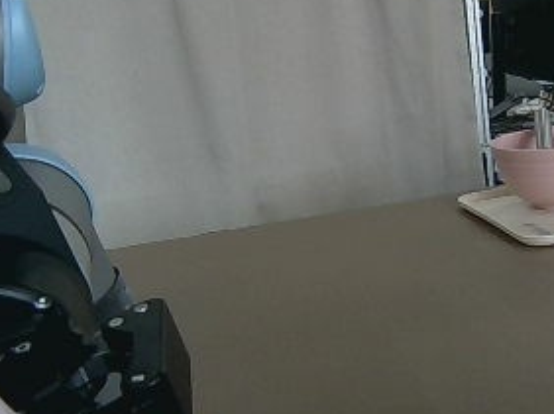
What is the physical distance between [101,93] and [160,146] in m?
0.16

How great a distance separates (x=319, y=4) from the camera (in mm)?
1973

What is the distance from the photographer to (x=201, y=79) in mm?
1976

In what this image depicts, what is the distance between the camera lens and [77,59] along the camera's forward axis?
6.453 ft

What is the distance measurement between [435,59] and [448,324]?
4.011 feet

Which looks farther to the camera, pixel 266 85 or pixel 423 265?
pixel 266 85

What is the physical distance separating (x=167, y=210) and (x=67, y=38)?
0.41m

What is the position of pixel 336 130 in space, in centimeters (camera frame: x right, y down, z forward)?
(13.2, -16.8, 199.7)

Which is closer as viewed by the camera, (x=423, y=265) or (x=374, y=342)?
(x=374, y=342)

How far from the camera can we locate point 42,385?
0.33m

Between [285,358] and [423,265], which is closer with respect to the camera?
[285,358]

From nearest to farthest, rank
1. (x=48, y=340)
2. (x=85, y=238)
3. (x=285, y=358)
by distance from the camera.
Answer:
(x=48, y=340), (x=85, y=238), (x=285, y=358)

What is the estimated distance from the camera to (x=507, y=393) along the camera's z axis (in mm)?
697

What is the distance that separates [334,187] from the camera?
6.596ft

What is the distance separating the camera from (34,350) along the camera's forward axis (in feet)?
1.08

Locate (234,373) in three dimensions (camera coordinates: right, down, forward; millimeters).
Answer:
(-38, 153, 838)

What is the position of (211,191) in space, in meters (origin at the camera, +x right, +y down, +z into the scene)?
(-0.139, -0.033, 1.998)

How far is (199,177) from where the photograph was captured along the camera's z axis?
6.543ft

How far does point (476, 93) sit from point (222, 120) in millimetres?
561

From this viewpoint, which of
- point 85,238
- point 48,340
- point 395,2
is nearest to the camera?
point 48,340

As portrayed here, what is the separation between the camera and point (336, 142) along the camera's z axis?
2.00 m

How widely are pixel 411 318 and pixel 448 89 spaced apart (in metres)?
1.19

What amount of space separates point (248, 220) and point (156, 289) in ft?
2.84
